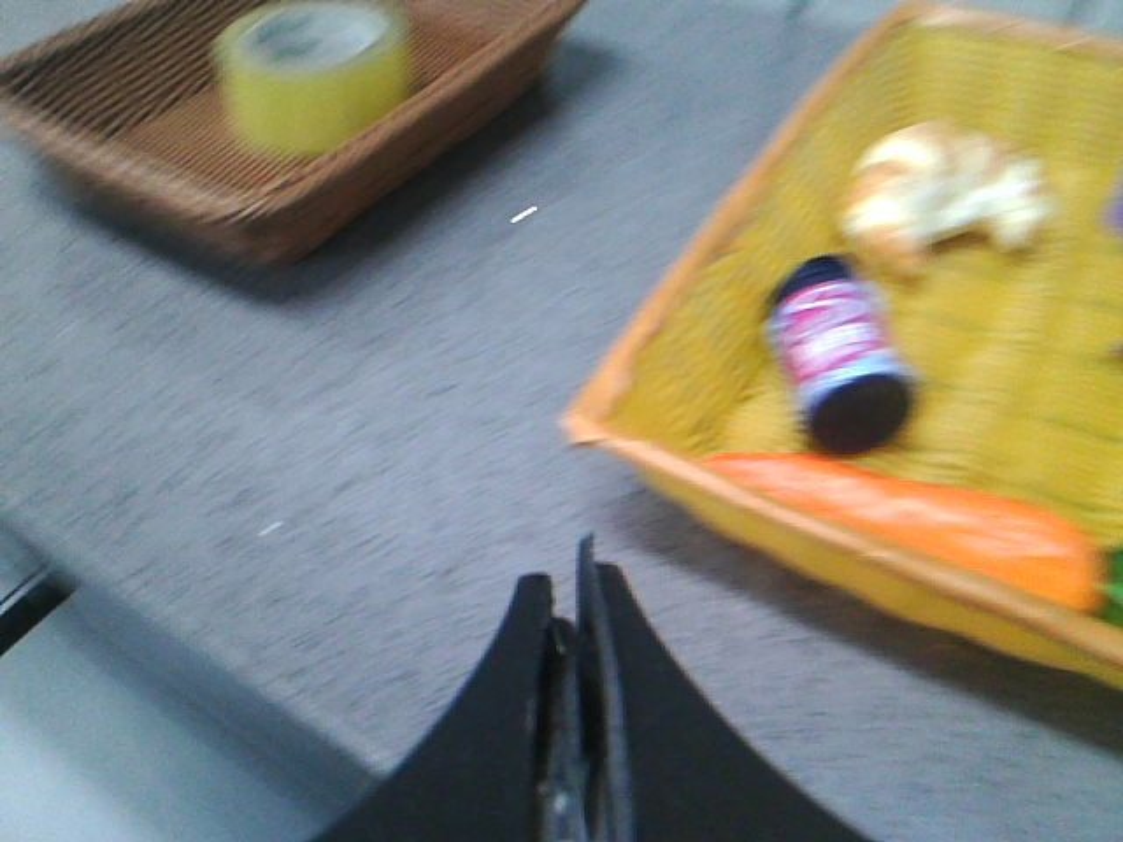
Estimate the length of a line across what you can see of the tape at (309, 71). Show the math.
True span ~ 11.3 cm
Edges: (220, 84), (407, 70)
Span in pixels = sqrt((407 - 220)**2 + (84 - 70)**2) = 188 px
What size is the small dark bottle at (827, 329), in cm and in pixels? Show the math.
True span ~ 8.6 cm
Edges: (799, 267), (878, 442)
Span in pixels = sqrt((878 - 799)**2 + (442 - 267)**2) = 192 px
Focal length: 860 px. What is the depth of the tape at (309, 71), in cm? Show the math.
Distance from the camera = focal length * true span / span in pixels = 860 * 11.3 / 188 = 51.7 cm
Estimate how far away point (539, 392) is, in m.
0.413
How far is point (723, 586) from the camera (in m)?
0.337
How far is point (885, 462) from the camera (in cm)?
36.9
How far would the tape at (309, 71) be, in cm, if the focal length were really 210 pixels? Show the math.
Distance from the camera = focal length * true span / span in pixels = 210 * 11.3 / 188 = 12.6 cm
